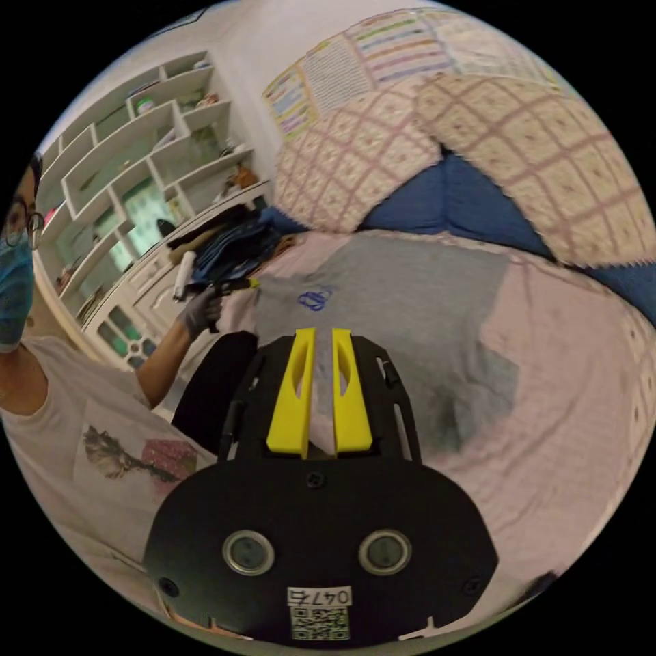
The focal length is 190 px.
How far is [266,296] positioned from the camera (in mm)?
660

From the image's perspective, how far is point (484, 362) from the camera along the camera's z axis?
0.880 ft

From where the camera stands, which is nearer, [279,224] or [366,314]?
[366,314]

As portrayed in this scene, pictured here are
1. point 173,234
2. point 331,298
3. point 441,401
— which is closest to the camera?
point 441,401

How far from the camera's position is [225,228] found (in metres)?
0.754

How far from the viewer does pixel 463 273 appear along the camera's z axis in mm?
415

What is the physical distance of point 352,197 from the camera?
705 mm

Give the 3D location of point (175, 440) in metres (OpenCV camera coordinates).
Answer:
(-0.382, 0.270, 0.330)

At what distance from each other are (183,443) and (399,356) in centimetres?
54.7

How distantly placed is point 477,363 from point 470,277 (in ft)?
0.819

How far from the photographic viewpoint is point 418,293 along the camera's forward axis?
426mm

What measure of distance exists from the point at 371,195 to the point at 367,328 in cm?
59.2

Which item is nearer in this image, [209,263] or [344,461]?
[344,461]

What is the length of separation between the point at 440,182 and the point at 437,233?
0.200 metres

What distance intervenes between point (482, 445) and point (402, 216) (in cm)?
75.3

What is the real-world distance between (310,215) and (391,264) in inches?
25.19

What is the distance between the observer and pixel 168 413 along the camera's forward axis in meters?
1.148

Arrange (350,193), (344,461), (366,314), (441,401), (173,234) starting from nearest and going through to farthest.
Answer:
(344,461)
(441,401)
(366,314)
(350,193)
(173,234)

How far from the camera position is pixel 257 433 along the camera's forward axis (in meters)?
0.061

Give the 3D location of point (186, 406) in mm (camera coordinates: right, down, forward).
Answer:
(-389, 203, 405)

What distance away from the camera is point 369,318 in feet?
1.405

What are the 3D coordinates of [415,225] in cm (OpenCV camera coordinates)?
(33.1, -40.5, 63.1)

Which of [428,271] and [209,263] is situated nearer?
[428,271]
